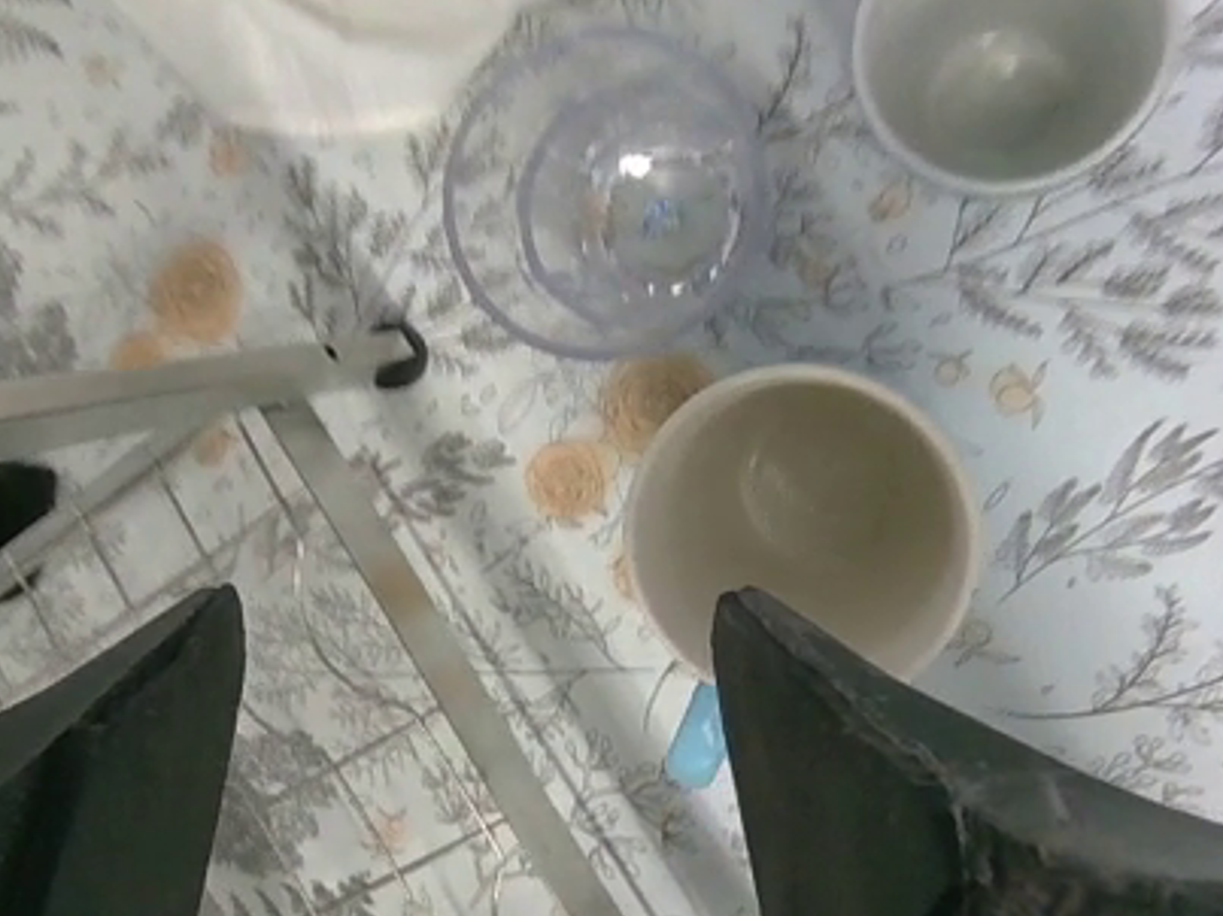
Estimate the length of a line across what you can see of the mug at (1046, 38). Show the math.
True size ≈ 6.8 cm
Edges: (855, 36), (1180, 41)
Apparent size = √((1180 − 855)² + (41 − 36)²) = 325 px
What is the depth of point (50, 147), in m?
0.47
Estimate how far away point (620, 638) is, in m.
0.41
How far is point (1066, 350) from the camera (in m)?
0.35
